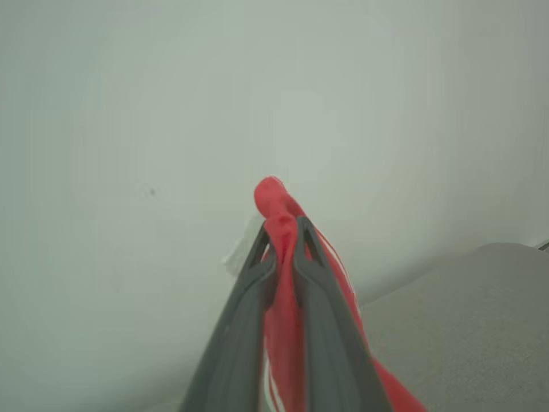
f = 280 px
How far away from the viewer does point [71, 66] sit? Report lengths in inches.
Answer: Roughly 12.5 inches from the viewpoint.
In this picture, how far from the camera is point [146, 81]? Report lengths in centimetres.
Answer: The depth is 34.9 centimetres.
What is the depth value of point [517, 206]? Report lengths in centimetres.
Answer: Approximately 75.8 centimetres.
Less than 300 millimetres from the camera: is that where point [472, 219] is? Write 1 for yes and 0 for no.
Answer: 0
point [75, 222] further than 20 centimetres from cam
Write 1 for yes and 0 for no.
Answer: 1
